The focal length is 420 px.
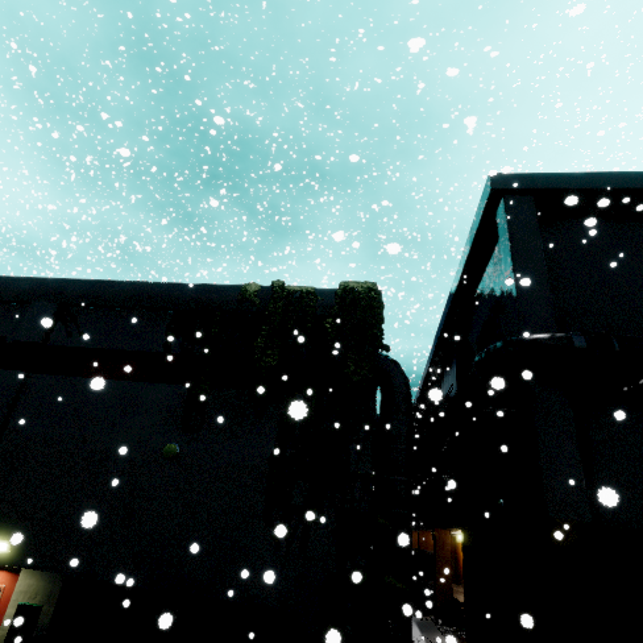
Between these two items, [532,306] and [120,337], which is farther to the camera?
[120,337]

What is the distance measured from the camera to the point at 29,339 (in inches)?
545

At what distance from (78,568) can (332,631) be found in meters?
8.95

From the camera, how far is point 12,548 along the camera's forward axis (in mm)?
11314

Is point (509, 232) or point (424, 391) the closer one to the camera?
point (509, 232)

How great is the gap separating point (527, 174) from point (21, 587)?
19.1m

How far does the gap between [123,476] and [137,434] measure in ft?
3.73

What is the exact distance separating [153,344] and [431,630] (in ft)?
76.0

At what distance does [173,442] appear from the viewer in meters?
12.1

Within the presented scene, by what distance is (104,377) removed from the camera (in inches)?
519

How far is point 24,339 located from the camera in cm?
1385

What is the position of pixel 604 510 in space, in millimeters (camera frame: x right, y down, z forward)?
(6884, 4557, 10703)

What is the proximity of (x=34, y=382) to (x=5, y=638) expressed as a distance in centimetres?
652

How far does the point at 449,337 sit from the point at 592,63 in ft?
60.7

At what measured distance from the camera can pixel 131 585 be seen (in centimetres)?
1016

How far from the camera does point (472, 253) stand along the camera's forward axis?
17736mm

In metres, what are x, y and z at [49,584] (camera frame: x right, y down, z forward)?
(-6.81, 6.52, 10.87)

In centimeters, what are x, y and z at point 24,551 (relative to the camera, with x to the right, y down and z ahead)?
(-775, 594, 1126)

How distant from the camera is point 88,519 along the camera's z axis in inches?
199

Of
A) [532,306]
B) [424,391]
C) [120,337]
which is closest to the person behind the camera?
[532,306]

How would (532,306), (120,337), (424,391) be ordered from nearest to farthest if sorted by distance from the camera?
1. (532,306)
2. (120,337)
3. (424,391)

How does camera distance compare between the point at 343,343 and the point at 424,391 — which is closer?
the point at 343,343

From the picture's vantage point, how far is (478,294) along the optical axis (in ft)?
65.4
